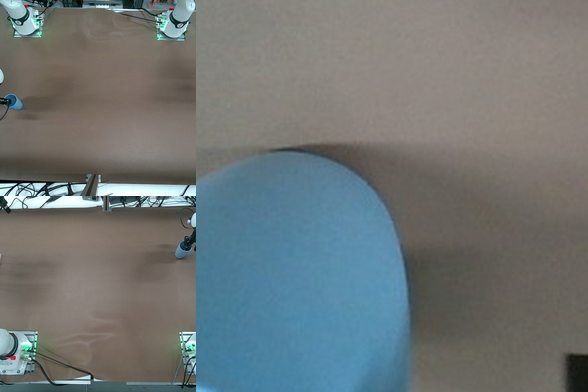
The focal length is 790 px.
In camera coordinates, the cup at <254, 303> has a depth of 132 millimetres.
Looking through the camera, the surface at <225, 321> is about 125 millimetres away.
distance from the surface at <358, 31> to the cup at <254, 303> is roughly 83 millimetres
The distance of the surface at <574, 256> from the surface at <519, 296> is about 20 millimetres.
Looking through the camera, the surface at <519, 296> is about 219 millimetres away.
